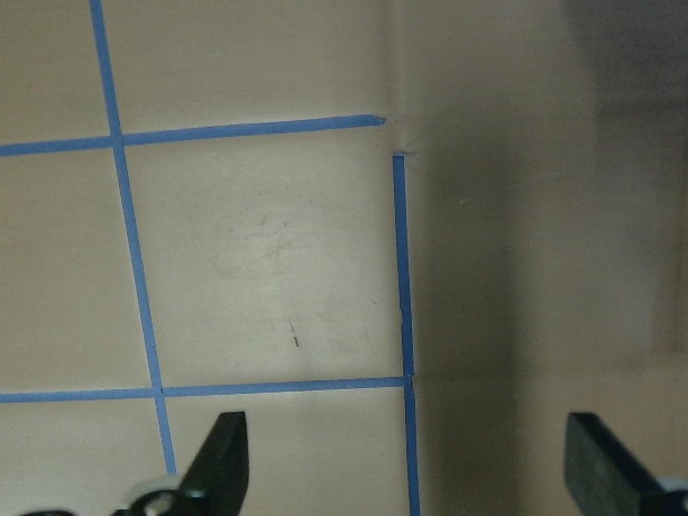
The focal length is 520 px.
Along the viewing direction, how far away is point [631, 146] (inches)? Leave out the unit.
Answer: 16.5
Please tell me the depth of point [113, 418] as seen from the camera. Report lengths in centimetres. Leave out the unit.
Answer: 51.0
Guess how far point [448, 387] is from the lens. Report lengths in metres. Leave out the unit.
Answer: 0.477
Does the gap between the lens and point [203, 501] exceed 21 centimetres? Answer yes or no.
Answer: No
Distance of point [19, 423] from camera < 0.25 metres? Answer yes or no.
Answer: No
